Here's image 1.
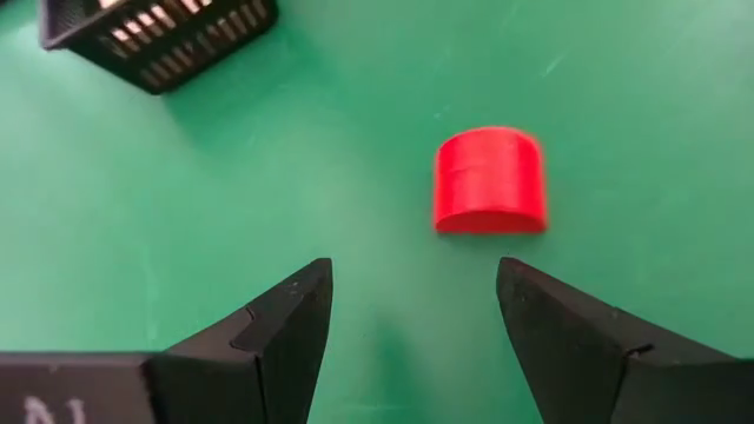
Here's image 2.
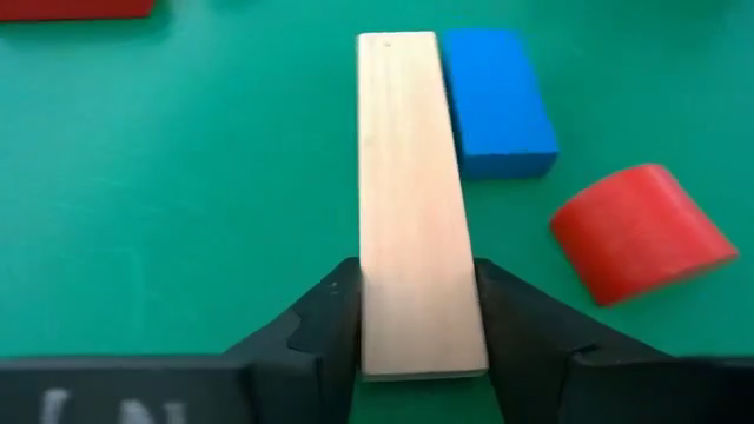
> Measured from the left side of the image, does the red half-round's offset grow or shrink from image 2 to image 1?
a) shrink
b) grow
a
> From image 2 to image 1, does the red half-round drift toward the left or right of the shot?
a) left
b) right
a
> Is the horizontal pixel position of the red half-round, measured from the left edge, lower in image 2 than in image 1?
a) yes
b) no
b
